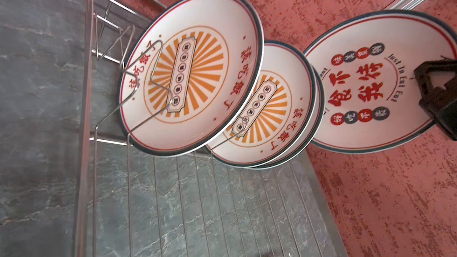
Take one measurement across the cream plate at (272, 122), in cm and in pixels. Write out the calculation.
True span ≈ 15.8 cm
Opposite edges: (239, 166), (302, 55)
Span in the image = √((302 − 239)² + (166 − 55)²) = 128 px
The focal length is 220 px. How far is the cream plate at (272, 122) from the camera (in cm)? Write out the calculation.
Distance = focal length × true span ÷ span in the image = 220 × 15.8 ÷ 128 = 27.2 cm
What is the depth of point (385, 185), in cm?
58.4
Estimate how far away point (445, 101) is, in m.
0.18
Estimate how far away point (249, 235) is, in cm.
34.0
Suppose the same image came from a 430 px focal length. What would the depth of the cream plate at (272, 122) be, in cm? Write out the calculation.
Distance = focal length × true span ÷ span in the image = 430 × 15.8 ÷ 128 = 53.1 cm
